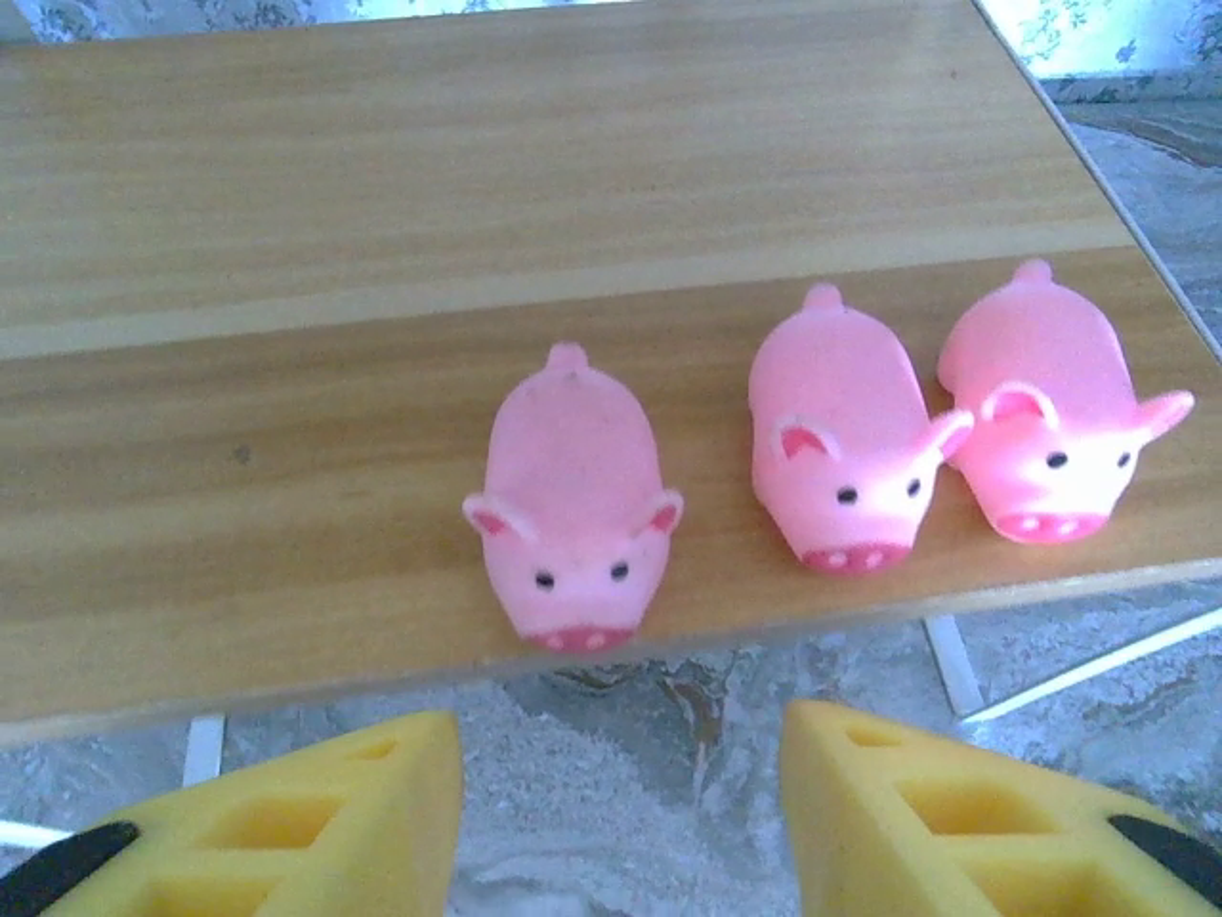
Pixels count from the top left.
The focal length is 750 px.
(1) Where the pink toy near [1033, 358] currently is, that's where the pink pig near [850, 449] should go; what's the move in the camera's left/right, up/down and forward/back directions?
(A) right: 35 mm, then up: 16 mm, then forward: 11 mm (B) left: 35 mm, then up: 16 mm, then forward: 11 mm
Solution: A
(2) Is the pink pig too wide to fit between gripper fingers that open to 70 mm?
(A) No (B) Yes
Solution: A
